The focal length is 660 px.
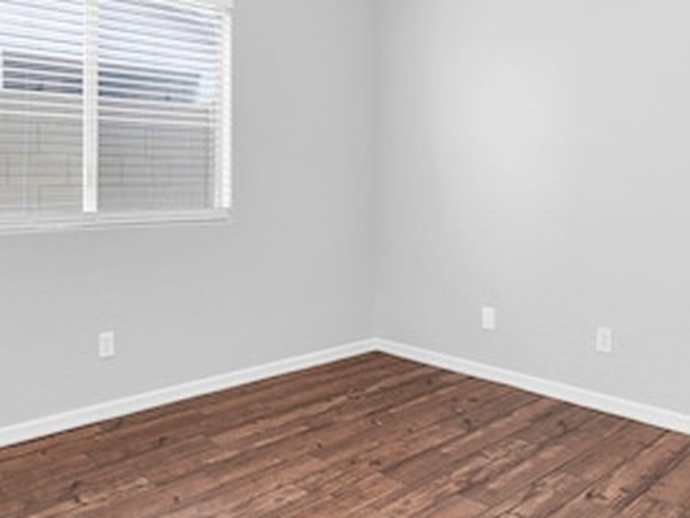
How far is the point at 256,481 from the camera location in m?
2.82

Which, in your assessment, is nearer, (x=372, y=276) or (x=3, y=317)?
(x=3, y=317)

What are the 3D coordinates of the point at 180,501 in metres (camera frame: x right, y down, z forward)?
(-0.64, 0.91, 2.63)

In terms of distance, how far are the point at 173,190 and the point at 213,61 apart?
2.59ft

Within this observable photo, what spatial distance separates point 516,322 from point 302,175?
5.21 feet

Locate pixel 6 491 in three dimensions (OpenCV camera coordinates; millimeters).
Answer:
(-1338, 892, 2669)

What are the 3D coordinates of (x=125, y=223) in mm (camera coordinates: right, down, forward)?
(-1153, -201, 3397)

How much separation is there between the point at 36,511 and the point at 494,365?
2639 millimetres

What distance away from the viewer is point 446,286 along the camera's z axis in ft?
14.4

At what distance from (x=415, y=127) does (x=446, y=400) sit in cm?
177

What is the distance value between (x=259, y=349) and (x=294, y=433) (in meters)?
0.89

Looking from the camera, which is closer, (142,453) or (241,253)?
(142,453)

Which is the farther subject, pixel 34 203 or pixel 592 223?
pixel 592 223

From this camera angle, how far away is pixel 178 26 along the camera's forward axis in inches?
139

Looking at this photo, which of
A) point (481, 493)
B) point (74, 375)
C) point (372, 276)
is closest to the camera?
point (481, 493)

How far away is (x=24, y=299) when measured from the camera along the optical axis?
10.1 ft

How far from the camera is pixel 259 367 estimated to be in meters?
4.11

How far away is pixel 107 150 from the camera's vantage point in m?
3.32

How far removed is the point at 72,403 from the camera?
3295mm

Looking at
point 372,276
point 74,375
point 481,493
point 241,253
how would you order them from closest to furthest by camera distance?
point 481,493
point 74,375
point 241,253
point 372,276

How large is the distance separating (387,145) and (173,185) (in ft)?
5.36

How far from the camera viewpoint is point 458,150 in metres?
4.19

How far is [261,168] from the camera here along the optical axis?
13.1 feet
